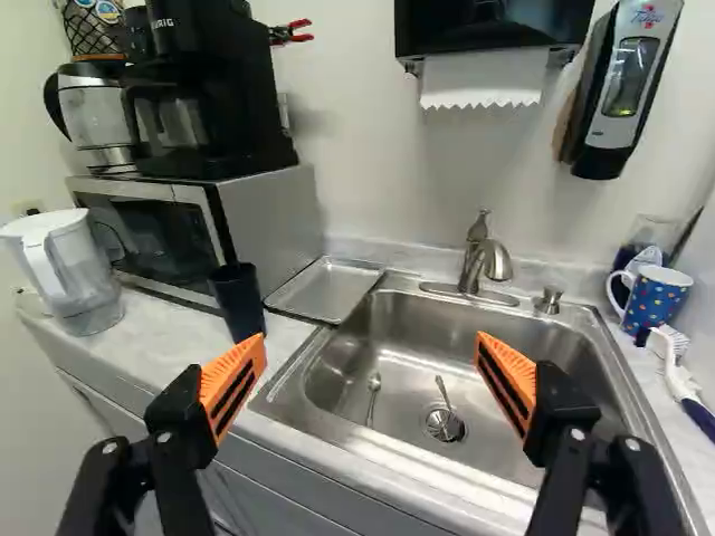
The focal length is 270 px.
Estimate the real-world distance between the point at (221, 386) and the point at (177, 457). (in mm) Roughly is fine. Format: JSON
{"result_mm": 35}

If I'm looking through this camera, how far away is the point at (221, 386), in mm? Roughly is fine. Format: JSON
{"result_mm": 128}

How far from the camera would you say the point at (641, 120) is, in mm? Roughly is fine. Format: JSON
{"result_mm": 458}

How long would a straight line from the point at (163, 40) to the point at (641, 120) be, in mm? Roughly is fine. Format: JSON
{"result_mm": 859}

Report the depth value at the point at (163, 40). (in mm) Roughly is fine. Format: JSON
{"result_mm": 438}

